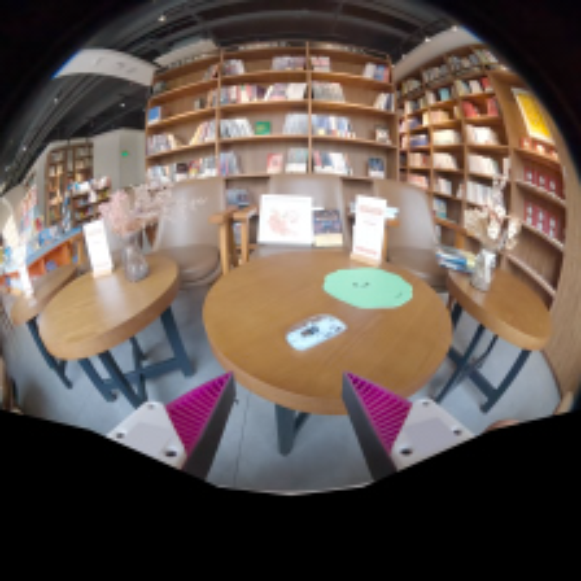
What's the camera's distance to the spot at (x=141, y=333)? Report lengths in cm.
It's about 113.8 cm away.
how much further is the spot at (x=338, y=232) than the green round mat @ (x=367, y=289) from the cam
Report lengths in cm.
The spot at (x=338, y=232) is farther by 64.2 cm.
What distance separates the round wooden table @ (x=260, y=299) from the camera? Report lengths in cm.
Roughly 52.0 cm from the viewpoint.
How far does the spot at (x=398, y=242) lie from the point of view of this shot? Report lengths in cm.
Depth: 130.0 cm.
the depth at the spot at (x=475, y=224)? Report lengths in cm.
The camera is 48.4 cm from the spot at (x=475, y=224).
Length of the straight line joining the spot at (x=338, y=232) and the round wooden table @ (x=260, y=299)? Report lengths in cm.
Best guess: 83.7 cm.
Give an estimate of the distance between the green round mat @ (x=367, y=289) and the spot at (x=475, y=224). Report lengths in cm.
Somewhere around 41.7 cm.
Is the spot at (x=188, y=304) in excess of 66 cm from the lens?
Yes
